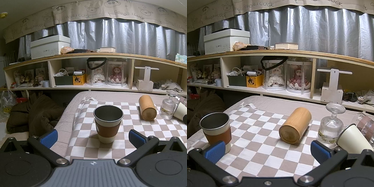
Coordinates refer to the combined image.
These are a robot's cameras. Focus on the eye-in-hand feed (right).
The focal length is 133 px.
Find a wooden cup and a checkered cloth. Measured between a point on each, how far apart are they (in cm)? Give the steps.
Wooden cup: pixel (295, 128), depth ~ 35.4 cm
Checkered cloth: pixel (266, 156), depth ~ 34.5 cm
Gap across the image ~ 11.0 cm
Depth gap = 35.4 - 34.5 = 0.9 cm
Distance = sqrt(gap across the image**2 + depth gap**2) = sqrt(11.0**2 + 0.9**2) = 11.0 cm
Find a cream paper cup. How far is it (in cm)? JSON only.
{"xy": [353, 141], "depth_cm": 29.3}
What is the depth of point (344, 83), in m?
0.84
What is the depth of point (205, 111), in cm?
69.7
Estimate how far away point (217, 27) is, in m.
1.16
